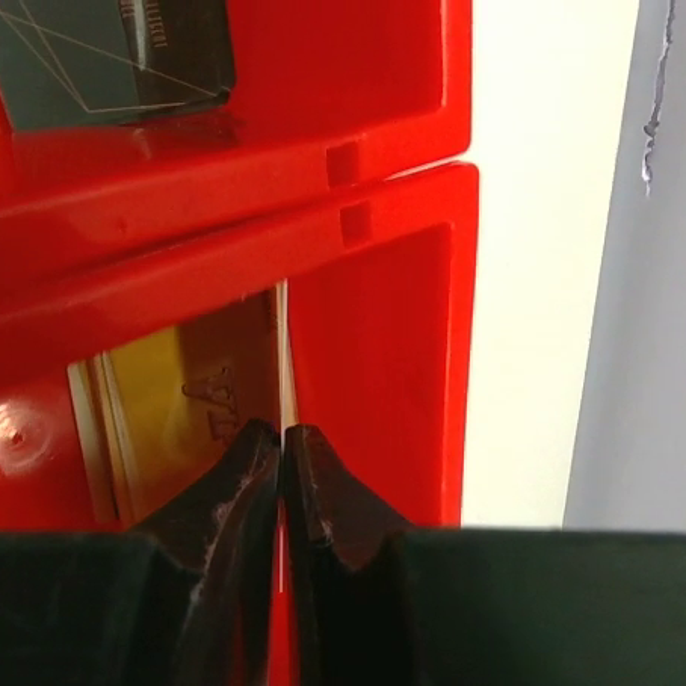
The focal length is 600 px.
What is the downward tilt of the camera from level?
Roughly 44°.

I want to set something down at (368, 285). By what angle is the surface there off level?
Roughly 88°.

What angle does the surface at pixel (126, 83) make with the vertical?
Roughly 88°.

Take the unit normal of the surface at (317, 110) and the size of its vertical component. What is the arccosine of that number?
Roughly 90°.

